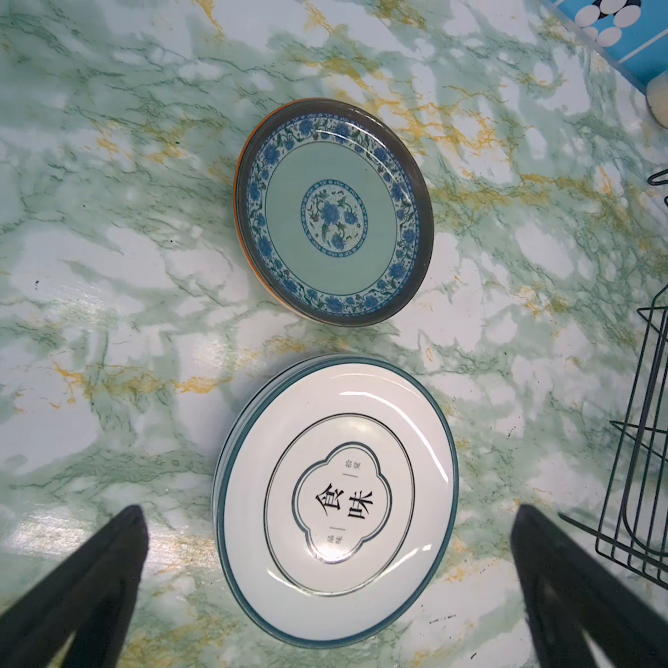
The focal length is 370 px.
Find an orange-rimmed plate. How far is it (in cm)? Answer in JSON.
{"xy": [244, 180], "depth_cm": 23.5}
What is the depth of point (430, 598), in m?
0.325
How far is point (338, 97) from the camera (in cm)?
31.0
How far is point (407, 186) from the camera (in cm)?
29.5
